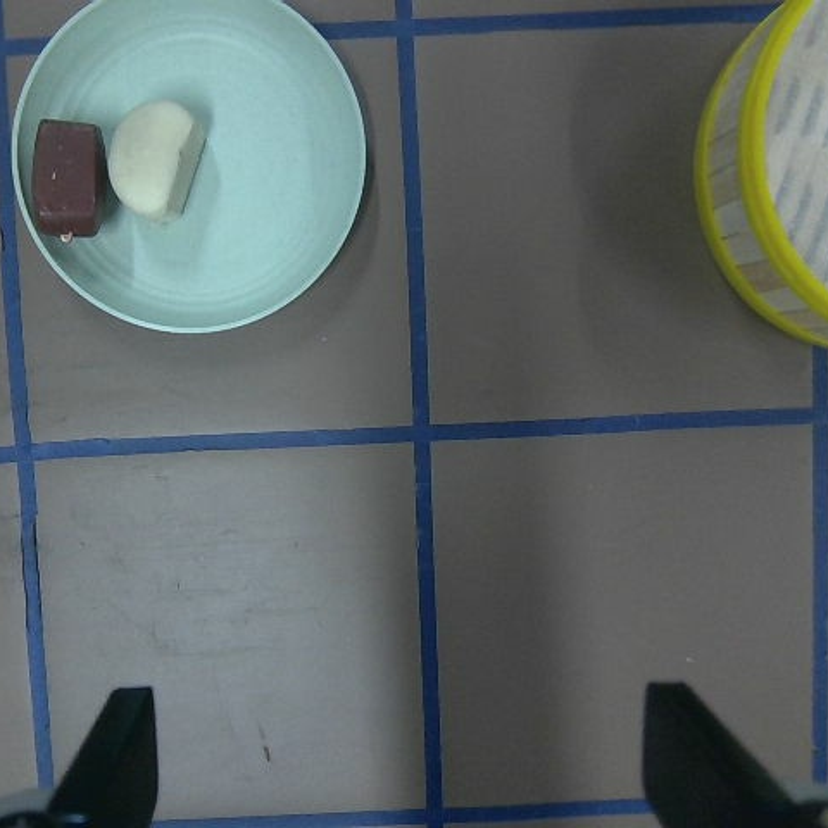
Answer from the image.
(1) Does the mint-green round plate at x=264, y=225 appear on the left or right relative to the tool tip? Reply in plain English.
Solution: Left, that's it.
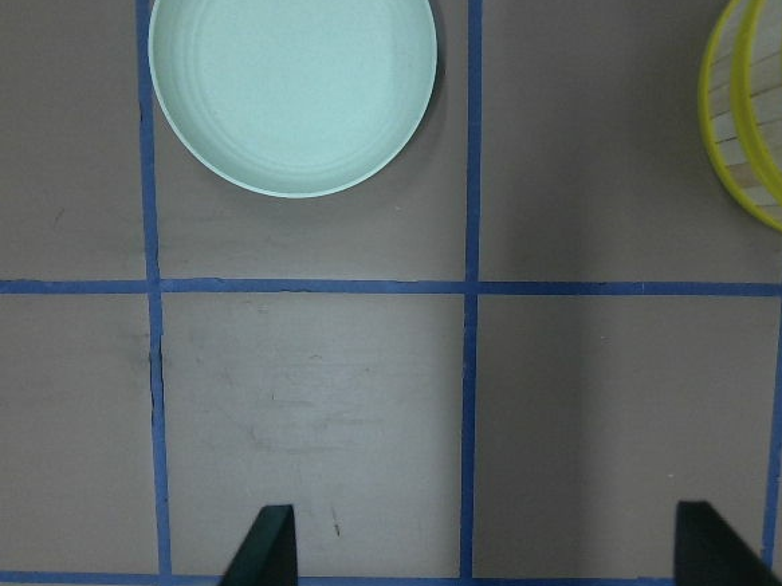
(2) Does the mint-green round plate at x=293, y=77 appear on the left or right relative to the tool tip? Reply in plain English.
Solution: Left, that's it.
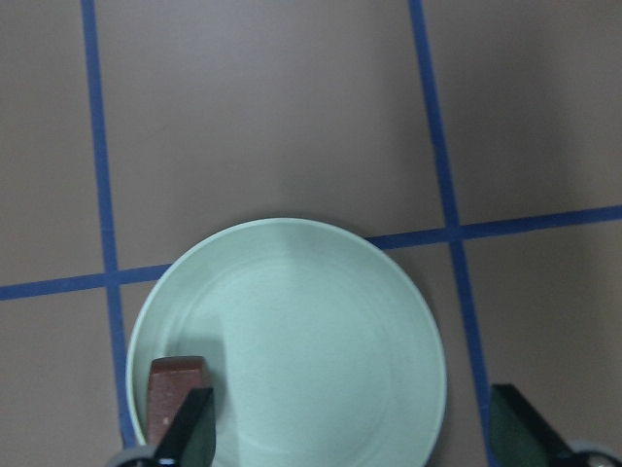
(3) Does the mint-green round plate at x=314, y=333 appear on the left or right relative to the tool tip? Reply in plain English.
Solution: Left, that's it.
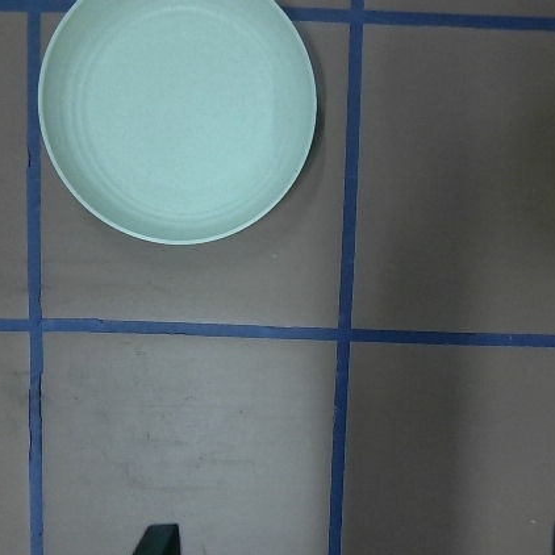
(4) Does the mint-green round plate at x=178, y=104 appear on the left or right relative to the tool tip? Reply in plain English.
Solution: Left, that's it.
